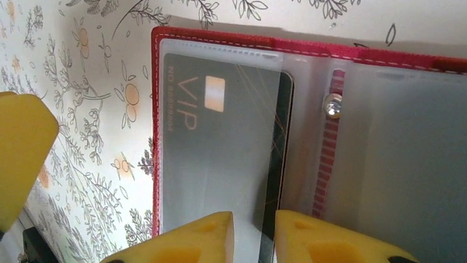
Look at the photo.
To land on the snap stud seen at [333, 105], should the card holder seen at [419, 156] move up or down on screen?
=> up
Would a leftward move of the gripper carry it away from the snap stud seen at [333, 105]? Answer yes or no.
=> yes
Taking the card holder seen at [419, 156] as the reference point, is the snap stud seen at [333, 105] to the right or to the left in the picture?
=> left
